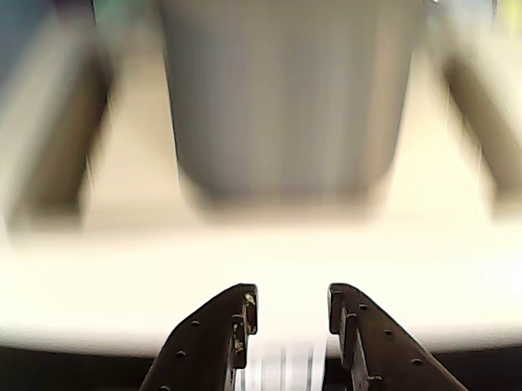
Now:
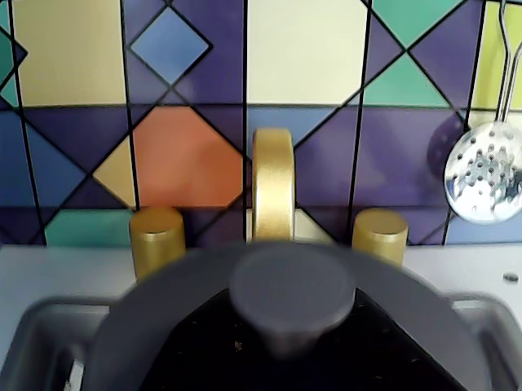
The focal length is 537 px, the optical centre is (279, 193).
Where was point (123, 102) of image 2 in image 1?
out of view
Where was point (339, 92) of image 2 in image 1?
out of view
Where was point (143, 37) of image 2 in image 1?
out of view
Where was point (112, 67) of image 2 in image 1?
out of view
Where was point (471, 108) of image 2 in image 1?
out of view
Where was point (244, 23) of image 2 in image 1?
out of view
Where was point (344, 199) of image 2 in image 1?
out of view
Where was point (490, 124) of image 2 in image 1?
out of view
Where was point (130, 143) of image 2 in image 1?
out of view
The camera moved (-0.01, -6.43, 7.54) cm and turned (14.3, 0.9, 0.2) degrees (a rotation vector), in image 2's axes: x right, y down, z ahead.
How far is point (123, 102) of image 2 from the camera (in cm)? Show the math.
Match in image 1: out of view, so can't triangulate
Estimated depth ≈ 24.9 cm
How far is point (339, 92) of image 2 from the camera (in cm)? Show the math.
Match in image 1: out of view, so can't triangulate
Estimated depth ≈ 25.3 cm
